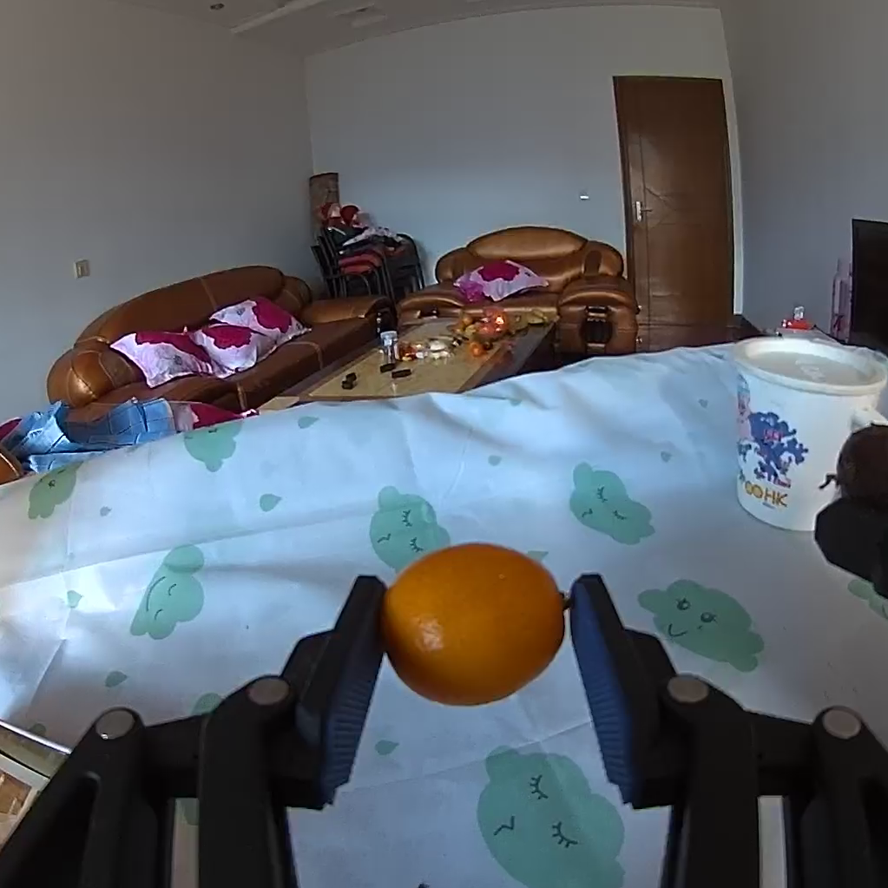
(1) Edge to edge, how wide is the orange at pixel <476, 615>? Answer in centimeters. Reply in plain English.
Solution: Side to side, the width of the orange at pixel <476, 615> is about 3.8 centimetres.
